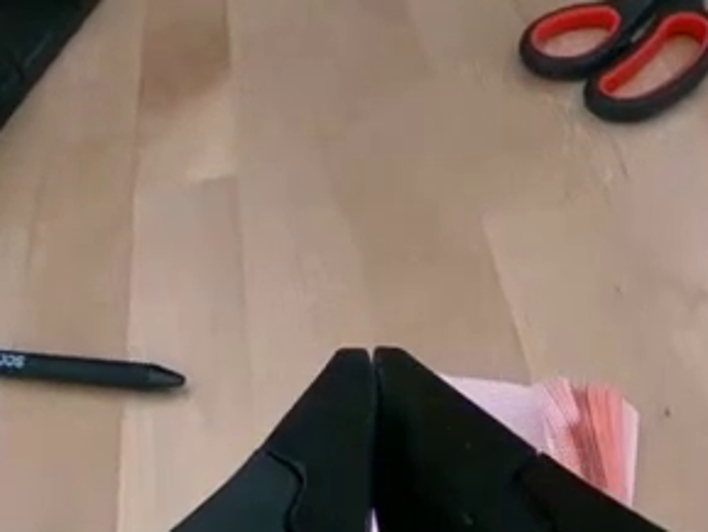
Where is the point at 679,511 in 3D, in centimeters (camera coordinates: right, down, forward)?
(9.1, 6.9, 23.6)

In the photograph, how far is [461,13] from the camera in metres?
0.390

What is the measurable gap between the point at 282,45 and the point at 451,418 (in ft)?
1.111

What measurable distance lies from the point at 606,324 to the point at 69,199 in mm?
230

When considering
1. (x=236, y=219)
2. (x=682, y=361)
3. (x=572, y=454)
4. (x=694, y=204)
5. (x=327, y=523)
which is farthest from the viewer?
(x=236, y=219)

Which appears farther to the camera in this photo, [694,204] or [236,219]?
[236,219]

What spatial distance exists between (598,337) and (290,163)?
0.146 m

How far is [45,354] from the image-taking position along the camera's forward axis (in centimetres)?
29.1

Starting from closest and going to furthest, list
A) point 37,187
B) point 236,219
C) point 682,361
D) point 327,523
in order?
point 327,523 → point 682,361 → point 236,219 → point 37,187

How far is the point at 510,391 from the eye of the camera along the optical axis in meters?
0.258

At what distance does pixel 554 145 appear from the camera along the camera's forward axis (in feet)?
1.078

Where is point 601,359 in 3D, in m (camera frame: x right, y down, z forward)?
(0.079, 0.030, 0.268)

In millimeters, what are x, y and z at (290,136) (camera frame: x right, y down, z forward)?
(-30, -58, 353)

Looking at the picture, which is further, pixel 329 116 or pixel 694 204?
pixel 329 116

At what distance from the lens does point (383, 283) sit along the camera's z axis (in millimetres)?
298

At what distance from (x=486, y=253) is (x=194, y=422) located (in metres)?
0.122

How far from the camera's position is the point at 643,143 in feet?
1.060

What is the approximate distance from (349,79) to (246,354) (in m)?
0.151

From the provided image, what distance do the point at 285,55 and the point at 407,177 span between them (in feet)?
0.351

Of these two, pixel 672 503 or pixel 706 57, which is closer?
pixel 672 503

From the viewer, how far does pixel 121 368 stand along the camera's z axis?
279mm

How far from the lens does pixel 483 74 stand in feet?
1.183

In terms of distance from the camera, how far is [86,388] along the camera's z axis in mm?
285
